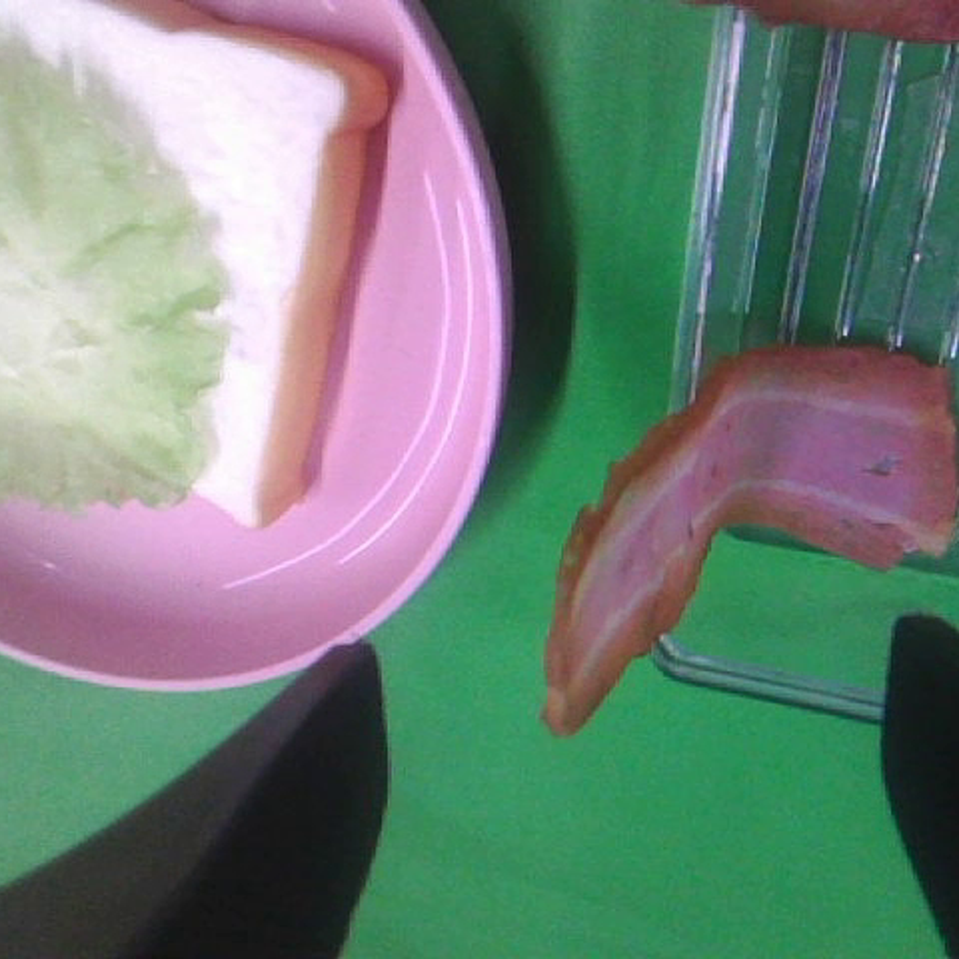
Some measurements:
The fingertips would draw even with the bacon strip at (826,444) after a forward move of 9.9 cm.
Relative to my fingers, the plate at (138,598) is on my left.
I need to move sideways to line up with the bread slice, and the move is 6.6 cm to the left.
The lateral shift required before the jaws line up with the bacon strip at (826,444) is 4.8 cm to the right.
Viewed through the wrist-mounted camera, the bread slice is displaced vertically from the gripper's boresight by 6.2 cm up.
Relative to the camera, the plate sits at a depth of 26.1 cm.
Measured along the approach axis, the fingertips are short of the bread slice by 10.6 cm.
